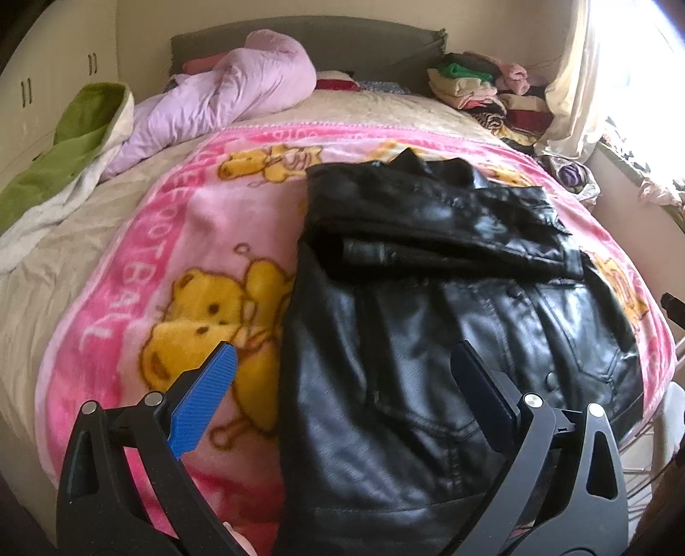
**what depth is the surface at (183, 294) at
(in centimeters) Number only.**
23.2

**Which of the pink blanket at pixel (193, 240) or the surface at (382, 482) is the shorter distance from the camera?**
surface at (382, 482)

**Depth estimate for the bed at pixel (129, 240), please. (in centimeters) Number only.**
28.7

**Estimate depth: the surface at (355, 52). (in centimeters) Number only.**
143.1

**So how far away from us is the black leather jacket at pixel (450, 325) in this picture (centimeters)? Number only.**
20.8

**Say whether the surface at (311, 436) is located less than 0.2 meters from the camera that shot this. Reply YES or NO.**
YES

